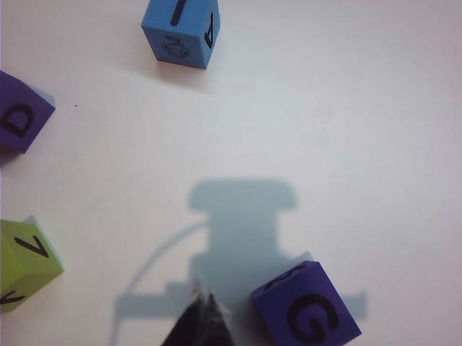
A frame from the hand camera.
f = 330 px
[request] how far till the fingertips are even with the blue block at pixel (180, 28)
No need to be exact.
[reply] 23cm
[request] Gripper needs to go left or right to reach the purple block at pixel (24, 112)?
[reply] Left
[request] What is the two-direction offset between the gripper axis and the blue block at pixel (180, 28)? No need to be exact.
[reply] 4cm left / 4cm up
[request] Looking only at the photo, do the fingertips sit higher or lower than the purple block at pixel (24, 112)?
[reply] Lower
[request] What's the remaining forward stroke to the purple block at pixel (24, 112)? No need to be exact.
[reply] 20cm
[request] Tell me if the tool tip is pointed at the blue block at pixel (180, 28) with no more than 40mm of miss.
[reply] No
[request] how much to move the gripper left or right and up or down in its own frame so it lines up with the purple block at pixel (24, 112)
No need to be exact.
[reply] 17cm left / 2cm down
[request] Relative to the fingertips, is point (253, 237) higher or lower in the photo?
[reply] Higher
